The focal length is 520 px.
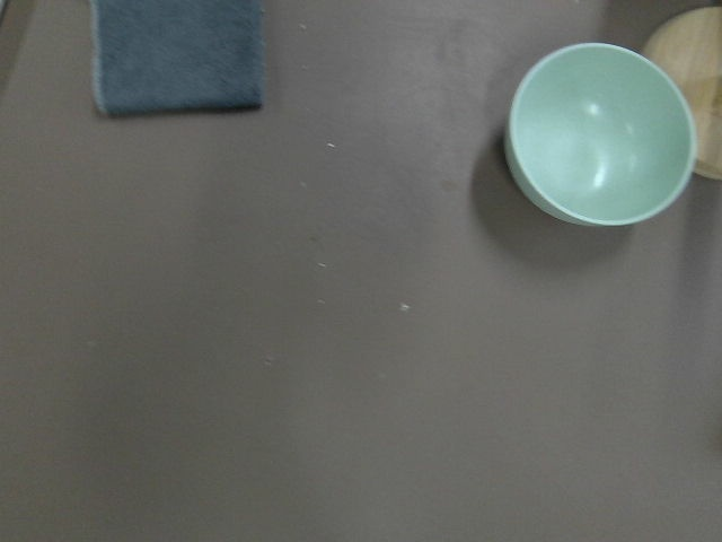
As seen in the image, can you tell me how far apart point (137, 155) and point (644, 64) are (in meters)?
0.376

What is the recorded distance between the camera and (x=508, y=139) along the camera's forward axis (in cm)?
36.2

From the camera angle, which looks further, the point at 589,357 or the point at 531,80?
the point at 589,357

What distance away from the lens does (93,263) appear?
376 mm

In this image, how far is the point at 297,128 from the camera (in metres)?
0.402

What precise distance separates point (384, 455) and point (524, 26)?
0.357 m

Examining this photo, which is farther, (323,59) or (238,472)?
(323,59)

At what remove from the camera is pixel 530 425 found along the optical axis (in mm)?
383

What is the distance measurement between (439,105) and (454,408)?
233 millimetres

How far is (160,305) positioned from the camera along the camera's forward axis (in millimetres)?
375

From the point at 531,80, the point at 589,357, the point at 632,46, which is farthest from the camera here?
the point at 632,46

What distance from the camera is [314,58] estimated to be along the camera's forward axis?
41.2cm

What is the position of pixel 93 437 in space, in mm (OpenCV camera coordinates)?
(-185, 116, 358)

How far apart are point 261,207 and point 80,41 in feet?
0.625

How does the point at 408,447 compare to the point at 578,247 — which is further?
the point at 578,247

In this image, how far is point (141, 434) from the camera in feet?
1.186

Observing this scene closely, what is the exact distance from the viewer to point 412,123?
0.410m

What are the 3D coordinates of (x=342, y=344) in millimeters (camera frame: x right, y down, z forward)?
(-15, 55, 381)

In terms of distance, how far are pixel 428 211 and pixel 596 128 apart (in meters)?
0.148

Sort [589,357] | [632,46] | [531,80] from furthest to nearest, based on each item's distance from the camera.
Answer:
1. [632,46]
2. [589,357]
3. [531,80]

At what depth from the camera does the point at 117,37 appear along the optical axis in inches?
15.41

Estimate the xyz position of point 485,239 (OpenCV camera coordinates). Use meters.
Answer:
(0.095, -0.023, 0.401)

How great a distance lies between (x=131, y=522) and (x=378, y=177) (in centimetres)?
29.9
